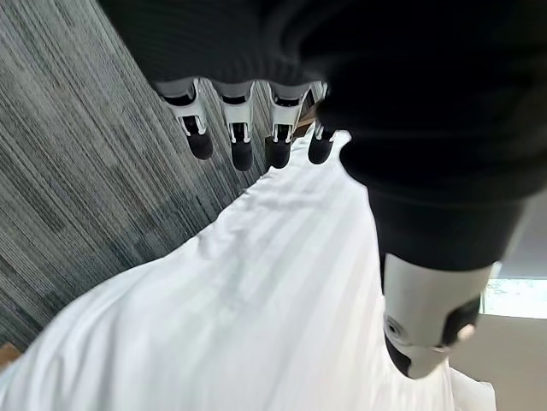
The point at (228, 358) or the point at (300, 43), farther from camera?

The point at (228, 358).

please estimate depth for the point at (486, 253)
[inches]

2.5 inches.

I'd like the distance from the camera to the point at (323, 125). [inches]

2.8 inches.

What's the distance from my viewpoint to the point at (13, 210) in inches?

17.9 inches.

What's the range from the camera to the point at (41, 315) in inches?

18.9 inches.

